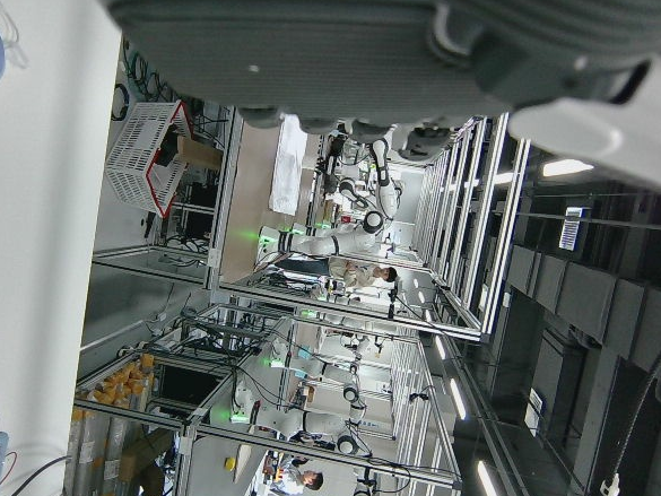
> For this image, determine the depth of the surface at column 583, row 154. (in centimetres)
~10.7 cm.
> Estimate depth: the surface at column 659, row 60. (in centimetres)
~8.7 cm.
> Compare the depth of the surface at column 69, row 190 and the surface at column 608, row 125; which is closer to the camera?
The surface at column 608, row 125.
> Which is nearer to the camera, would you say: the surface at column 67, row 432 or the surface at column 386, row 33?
The surface at column 386, row 33.
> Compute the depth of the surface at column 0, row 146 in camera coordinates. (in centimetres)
~86.0 cm.
